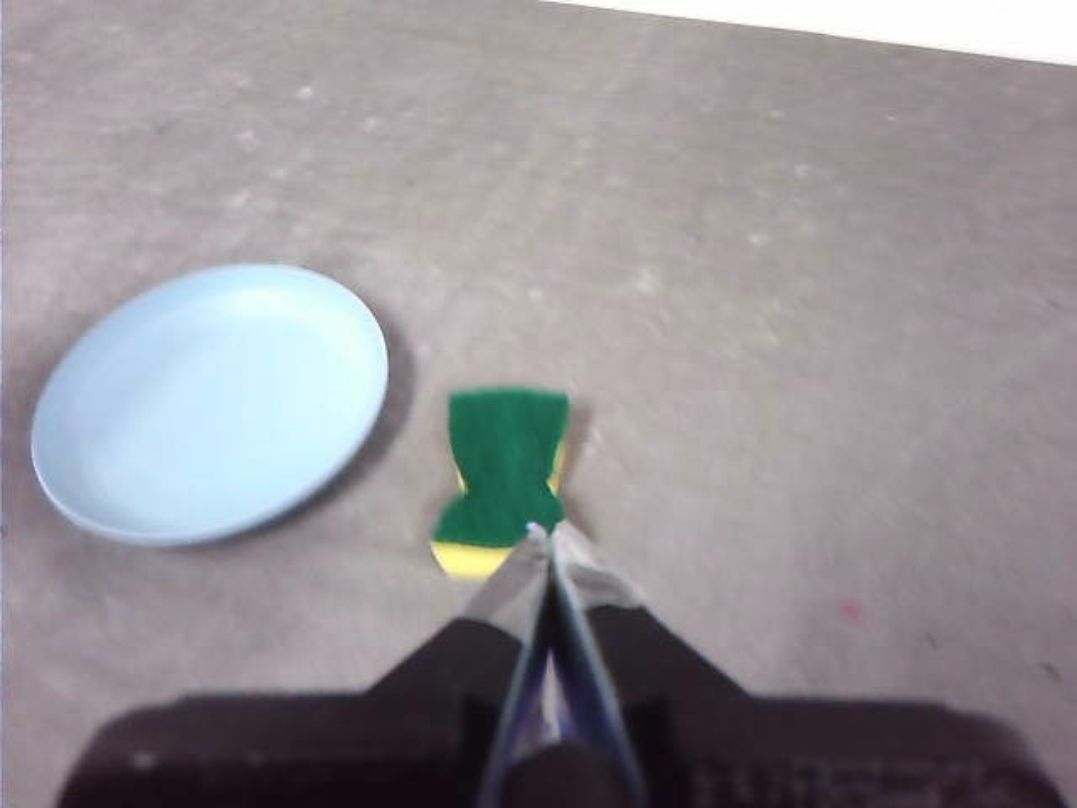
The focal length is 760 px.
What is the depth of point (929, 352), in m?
0.462
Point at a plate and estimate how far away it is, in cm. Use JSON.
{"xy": [211, 399], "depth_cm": 45.6}
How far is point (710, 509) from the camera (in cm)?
40.8
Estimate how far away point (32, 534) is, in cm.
41.5
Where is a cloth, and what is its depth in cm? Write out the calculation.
Location: (502, 460)
Edge pixels: (457, 479), (559, 489)
Size in pixels = √((559 - 457)² + (489 - 479)²) = 102 px
Actual size ≈ 5.5 cm
Depth = focal length × actual size / size in pixels = 760 × 5.5 / 102 = 41.0 cm
